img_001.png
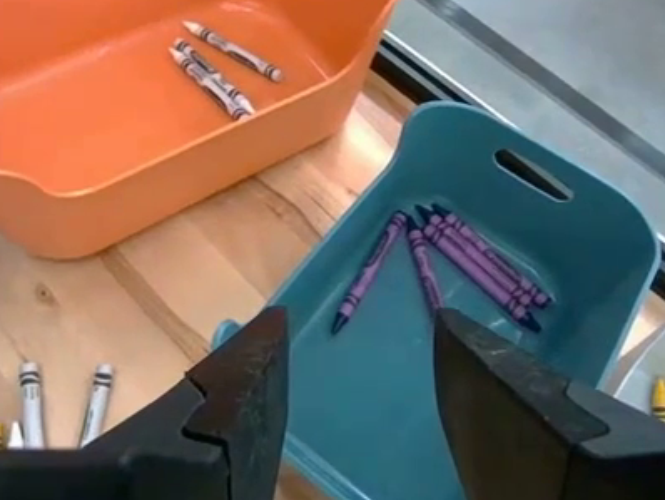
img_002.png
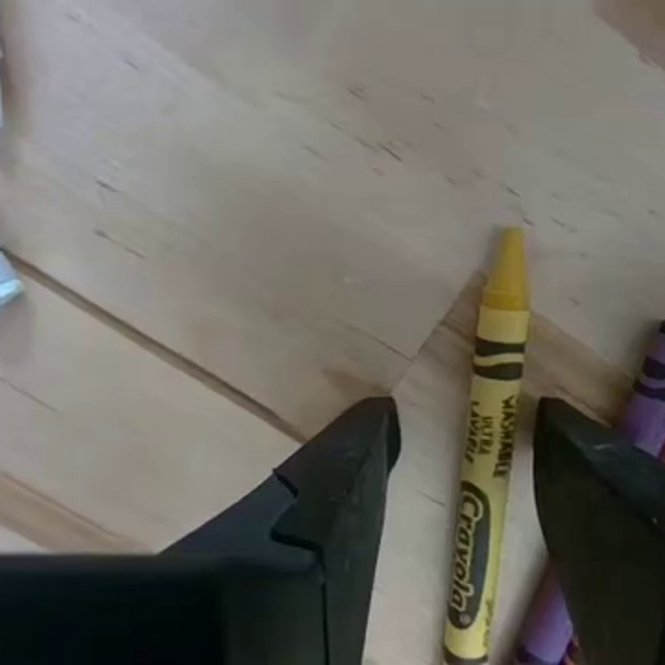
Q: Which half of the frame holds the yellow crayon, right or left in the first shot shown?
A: right
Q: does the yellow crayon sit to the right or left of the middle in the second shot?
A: right
